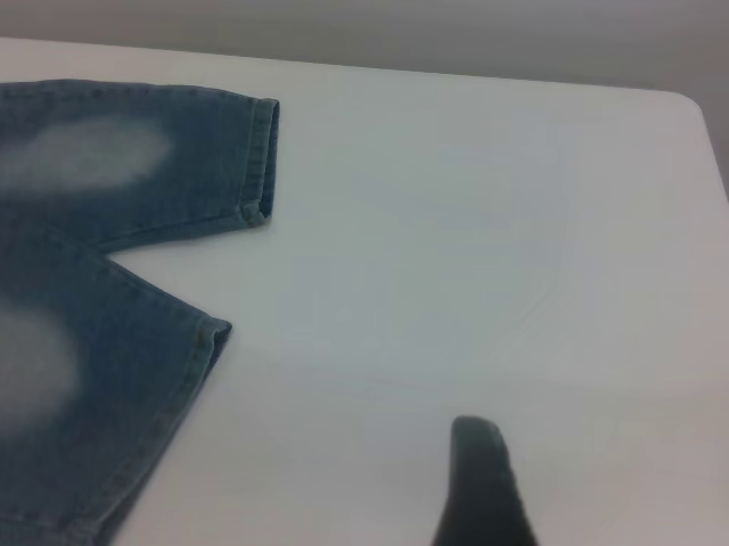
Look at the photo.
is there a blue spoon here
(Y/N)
N
Can you estimate how far pixel (514,430) is from the leg hems @ (264,158)? Round it. Answer in a sentence. Answer 'can't see it' if you can't see it.
It's about 34 cm.
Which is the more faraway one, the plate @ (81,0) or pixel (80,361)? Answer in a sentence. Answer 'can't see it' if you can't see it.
can't see it
